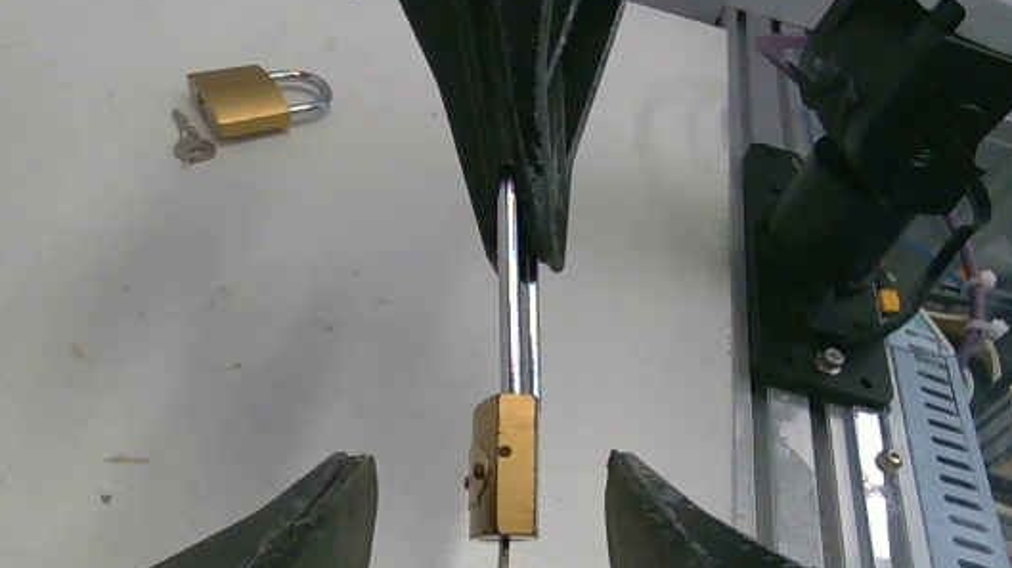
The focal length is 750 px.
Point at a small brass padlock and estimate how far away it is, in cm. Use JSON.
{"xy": [242, 100], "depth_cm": 38.9}
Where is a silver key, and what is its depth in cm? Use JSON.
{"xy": [194, 148], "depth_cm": 38.1}
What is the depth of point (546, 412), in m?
0.32
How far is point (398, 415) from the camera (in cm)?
30.8
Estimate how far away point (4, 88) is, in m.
0.39
